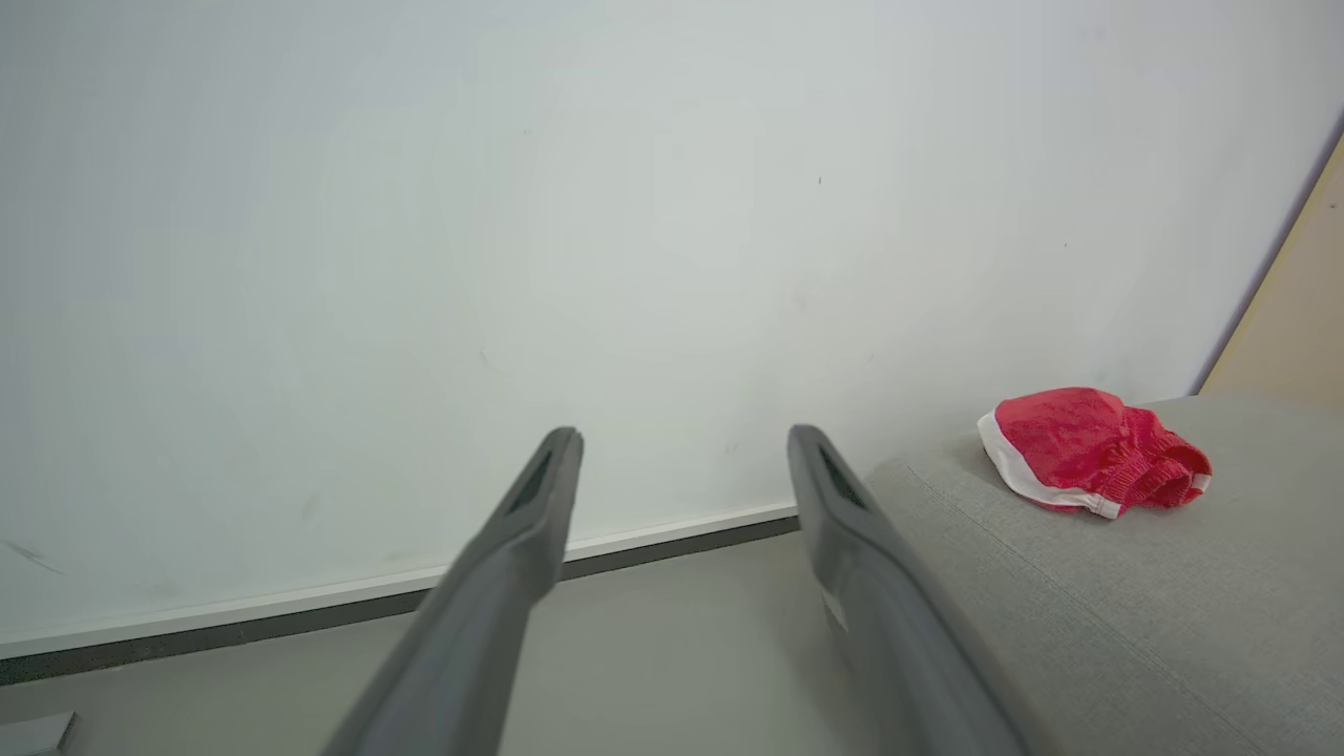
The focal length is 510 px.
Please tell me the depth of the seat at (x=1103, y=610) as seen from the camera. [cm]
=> I'd estimate 40.7 centimetres.
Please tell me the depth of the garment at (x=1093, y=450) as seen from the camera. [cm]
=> I'd estimate 46.2 centimetres.
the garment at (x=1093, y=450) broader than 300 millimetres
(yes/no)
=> No
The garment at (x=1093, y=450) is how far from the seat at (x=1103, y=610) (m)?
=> Looks like 0.143 metres.
